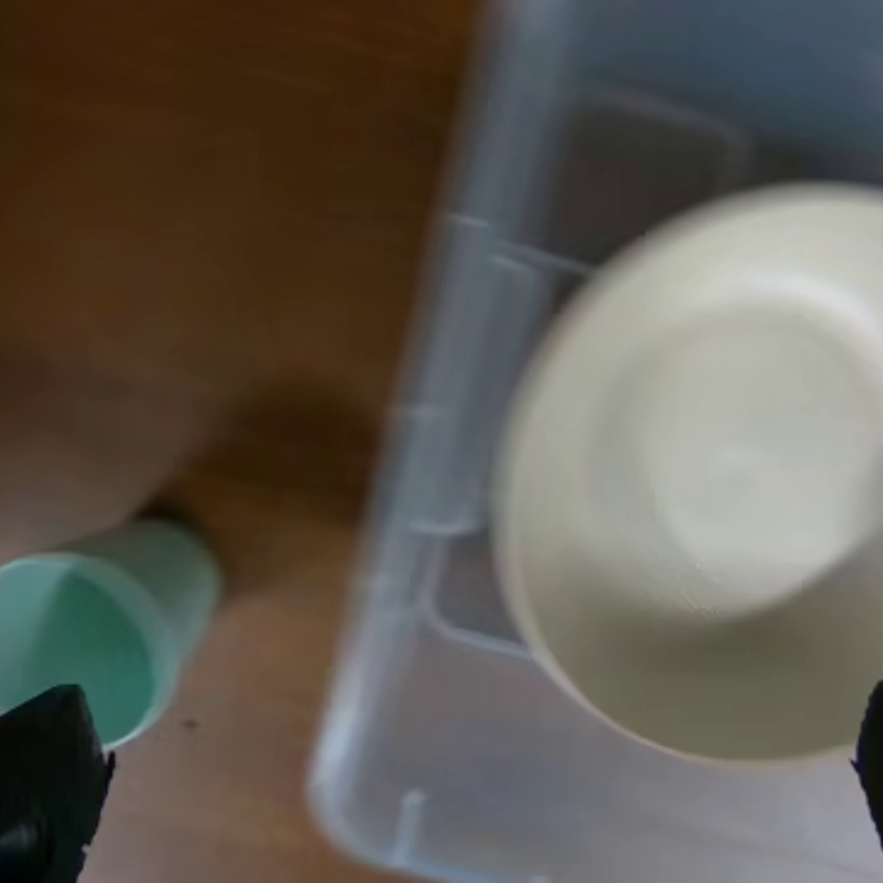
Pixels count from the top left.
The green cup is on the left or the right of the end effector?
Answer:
left
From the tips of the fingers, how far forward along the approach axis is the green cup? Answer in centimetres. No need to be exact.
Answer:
18 cm
